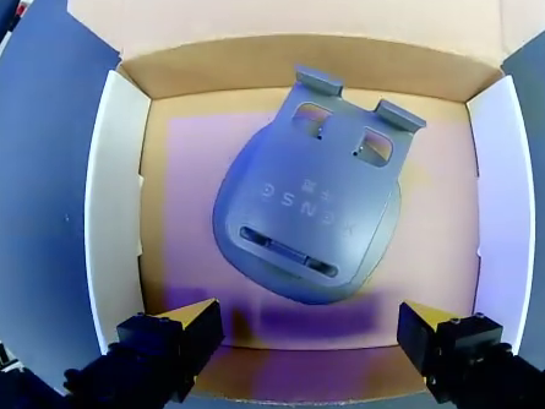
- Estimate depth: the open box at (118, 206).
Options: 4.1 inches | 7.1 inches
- 4.1 inches
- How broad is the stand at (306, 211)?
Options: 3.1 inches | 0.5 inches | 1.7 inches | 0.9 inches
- 3.1 inches
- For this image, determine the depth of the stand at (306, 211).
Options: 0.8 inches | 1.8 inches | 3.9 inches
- 3.9 inches
